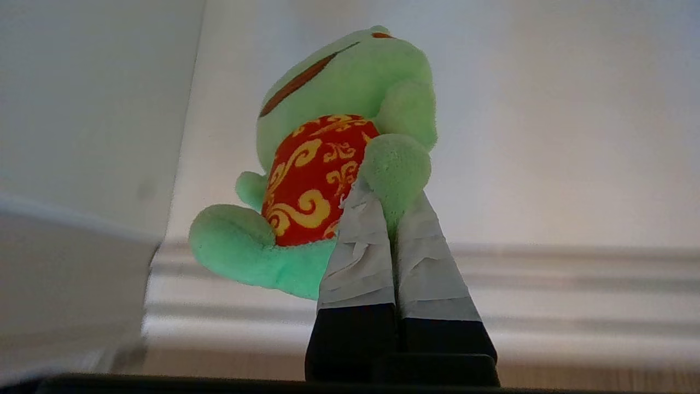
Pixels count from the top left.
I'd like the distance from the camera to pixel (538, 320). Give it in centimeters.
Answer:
Approx. 33.4 centimeters
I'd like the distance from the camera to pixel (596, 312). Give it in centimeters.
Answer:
Approx. 33.1 centimeters
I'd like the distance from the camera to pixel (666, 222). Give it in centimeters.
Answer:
Approx. 34.3 centimeters
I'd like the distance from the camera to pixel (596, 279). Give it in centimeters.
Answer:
Approx. 33.8 centimeters
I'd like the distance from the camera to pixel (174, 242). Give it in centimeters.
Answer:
Approx. 37.2 centimeters
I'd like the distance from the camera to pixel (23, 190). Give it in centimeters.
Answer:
Approx. 21.8 centimeters
